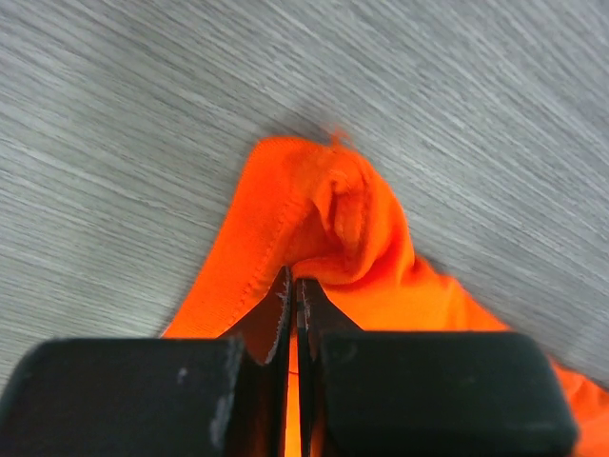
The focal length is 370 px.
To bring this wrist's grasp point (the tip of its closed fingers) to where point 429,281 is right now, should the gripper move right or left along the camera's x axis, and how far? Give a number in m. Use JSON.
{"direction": "right", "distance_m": 0.058}

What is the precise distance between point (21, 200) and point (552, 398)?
0.148m

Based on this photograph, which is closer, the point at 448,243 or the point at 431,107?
the point at 431,107

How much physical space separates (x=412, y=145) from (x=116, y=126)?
0.349 feet

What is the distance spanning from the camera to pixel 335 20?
0.406 feet

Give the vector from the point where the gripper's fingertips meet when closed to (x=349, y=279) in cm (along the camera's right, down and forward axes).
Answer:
(2.1, 0.1, 0.1)

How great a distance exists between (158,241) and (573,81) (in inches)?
6.96

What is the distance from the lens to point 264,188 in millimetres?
138

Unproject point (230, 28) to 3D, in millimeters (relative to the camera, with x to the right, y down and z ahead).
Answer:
(-24, -64, 118)

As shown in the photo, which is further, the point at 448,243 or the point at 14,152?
the point at 448,243

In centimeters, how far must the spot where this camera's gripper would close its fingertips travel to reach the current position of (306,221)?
2.3

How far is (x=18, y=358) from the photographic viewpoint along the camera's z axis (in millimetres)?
141

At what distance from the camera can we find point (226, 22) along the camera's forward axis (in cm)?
11.7

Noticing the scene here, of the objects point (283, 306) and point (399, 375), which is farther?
point (283, 306)

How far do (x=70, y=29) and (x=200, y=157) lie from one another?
0.052m

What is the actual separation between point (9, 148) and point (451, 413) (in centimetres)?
14.2

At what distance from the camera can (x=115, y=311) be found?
143 millimetres

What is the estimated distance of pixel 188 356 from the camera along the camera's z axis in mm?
33

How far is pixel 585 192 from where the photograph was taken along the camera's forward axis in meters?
0.174

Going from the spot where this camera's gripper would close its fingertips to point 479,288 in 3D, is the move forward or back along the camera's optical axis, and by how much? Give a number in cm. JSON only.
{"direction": "forward", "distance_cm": 3.1}

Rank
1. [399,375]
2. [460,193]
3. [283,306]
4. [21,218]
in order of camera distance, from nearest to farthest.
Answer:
[399,375] < [283,306] < [21,218] < [460,193]

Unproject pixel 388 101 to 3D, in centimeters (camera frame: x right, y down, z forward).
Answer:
(3.1, -4.8, 13.7)

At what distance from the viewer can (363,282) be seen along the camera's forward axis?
0.155m

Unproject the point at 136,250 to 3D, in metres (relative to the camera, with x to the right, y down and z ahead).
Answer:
(-0.062, 0.007, 0.136)

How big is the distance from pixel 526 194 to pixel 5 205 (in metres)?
0.203

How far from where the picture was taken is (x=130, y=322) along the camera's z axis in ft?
0.479

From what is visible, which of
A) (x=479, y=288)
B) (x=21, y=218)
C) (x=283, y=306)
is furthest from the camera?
(x=479, y=288)
